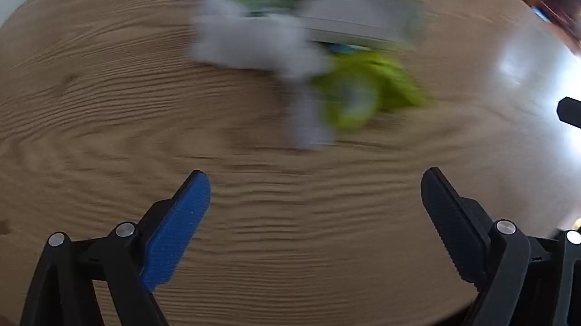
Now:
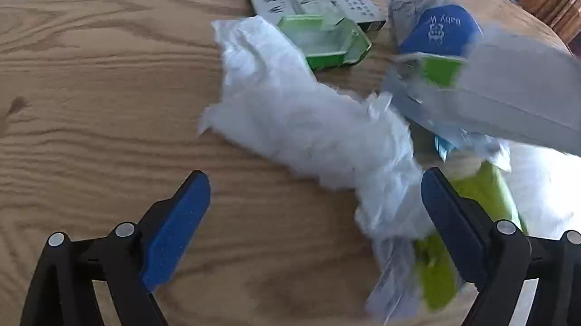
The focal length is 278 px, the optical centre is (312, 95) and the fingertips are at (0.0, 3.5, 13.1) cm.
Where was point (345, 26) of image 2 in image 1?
out of view
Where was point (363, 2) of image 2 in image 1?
out of view
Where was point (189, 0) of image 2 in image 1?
[179, 4]
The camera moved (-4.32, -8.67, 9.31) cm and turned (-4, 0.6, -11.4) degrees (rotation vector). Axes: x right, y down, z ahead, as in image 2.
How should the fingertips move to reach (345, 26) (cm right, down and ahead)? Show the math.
Match in image 1: out of view, so can't triangulate
Depth ≈ 18.6 cm
Right of the camera ≈ 2.3 cm
Down from the camera ≈ -4.8 cm
From the fingertips = (right, down, depth) - fingertips = (2.3, -4.8, 18.6) - (0.0, 3.5, 13.1) = (2.3, -8.3, 5.5) cm
Between the fingers? no
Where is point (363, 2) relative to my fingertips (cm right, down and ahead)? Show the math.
Match in image 1: out of view, so can't triangulate
Depth ≈ 22.2 cm
Right of the camera ≈ 4.3 cm
Down from the camera ≈ -7.8 cm
From the fingertips = (right, down, depth) - fingertips = (4.3, -7.8, 22.2) - (0.0, 3.5, 13.1) = (4.3, -11.3, 9.1) cm
Between the fingers? no
